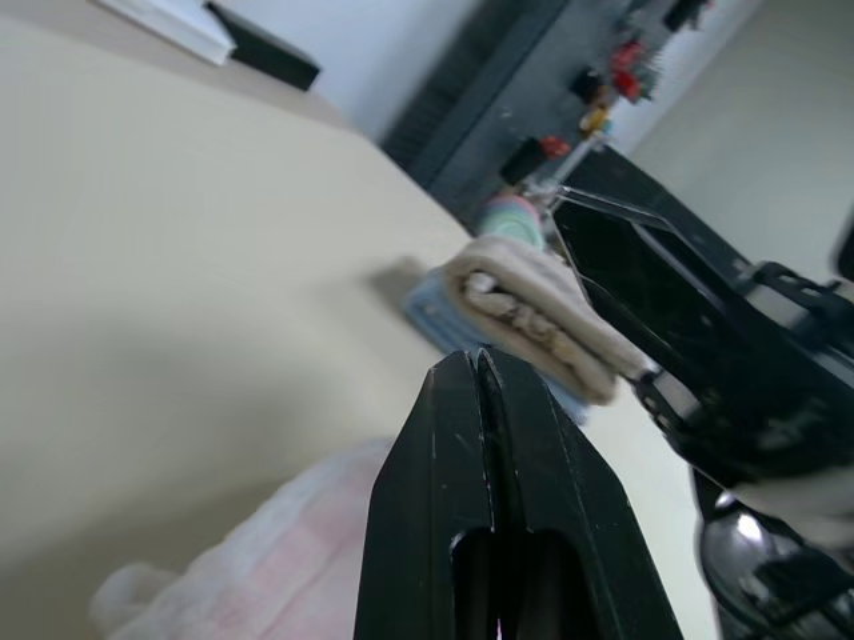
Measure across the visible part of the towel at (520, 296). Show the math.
Physical size ≈ 14.3 cm
Opposite edges: (467, 248), (615, 382)
Apparent size = √((615 - 467)² + (382 - 248)²) = 200 px
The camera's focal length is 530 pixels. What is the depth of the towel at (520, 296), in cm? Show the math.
Depth = focal length × physical size / apparent size = 530 × 14.3 / 200 = 37.9 cm
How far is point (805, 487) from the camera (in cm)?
14.7
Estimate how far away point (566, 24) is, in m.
1.15
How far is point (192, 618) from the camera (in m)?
0.12
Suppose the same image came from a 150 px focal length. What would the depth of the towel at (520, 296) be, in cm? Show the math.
Depth = focal length × physical size / apparent size = 150 × 14.3 / 200 = 10.7 cm
